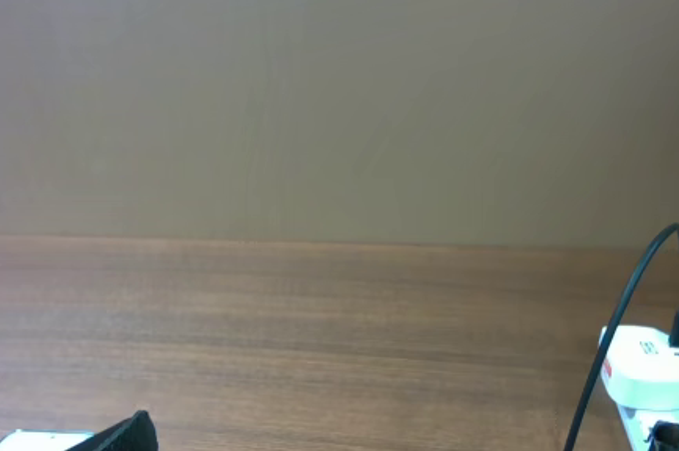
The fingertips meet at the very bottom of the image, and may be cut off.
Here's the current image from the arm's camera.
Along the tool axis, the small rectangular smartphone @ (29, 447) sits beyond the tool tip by 18.2 cm.
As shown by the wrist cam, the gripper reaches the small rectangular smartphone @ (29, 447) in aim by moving down.
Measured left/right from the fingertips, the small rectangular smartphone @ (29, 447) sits 25.3 cm left.
